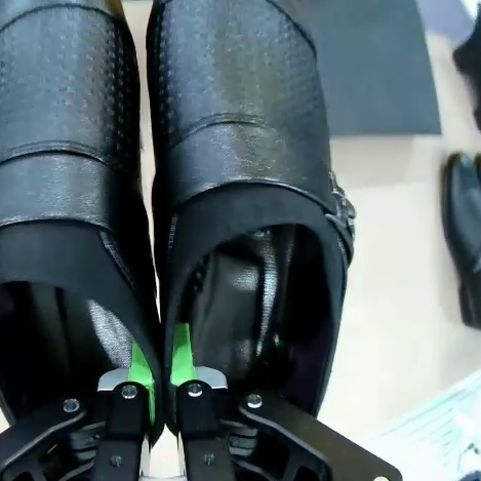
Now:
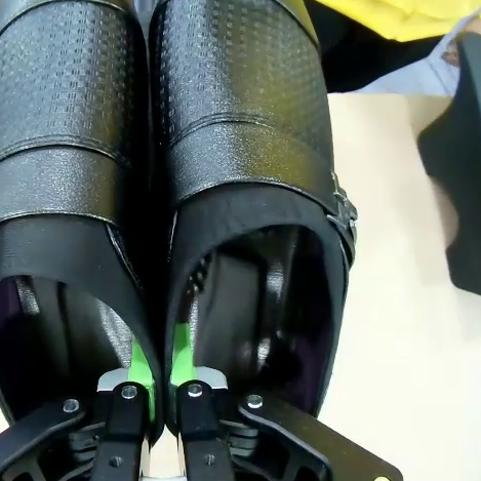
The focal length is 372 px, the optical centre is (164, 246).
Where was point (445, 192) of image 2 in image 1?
hidden
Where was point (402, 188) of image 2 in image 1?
hidden
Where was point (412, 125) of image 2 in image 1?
hidden
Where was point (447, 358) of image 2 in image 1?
hidden
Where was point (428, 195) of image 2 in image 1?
hidden
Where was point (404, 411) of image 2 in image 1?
hidden
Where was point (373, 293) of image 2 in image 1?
hidden
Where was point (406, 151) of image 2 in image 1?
hidden
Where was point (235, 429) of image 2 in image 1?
on the gripper
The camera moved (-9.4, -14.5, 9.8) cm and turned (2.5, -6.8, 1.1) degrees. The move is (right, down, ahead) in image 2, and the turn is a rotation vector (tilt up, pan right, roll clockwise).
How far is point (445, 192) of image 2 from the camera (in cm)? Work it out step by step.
In image 1: hidden, so can't triangulate
Depth by eye: about 31.8 cm
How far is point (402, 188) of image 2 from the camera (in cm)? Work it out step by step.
In image 1: hidden, so can't triangulate
Depth by eye: about 31.9 cm
